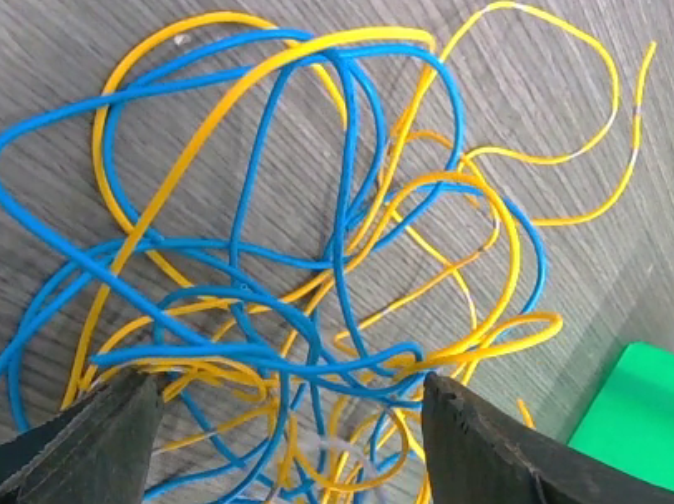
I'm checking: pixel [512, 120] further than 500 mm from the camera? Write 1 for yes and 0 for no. 0
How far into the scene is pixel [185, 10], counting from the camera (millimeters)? 133
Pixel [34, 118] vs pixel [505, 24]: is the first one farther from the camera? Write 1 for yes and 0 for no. 0
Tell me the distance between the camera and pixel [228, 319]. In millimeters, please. 160
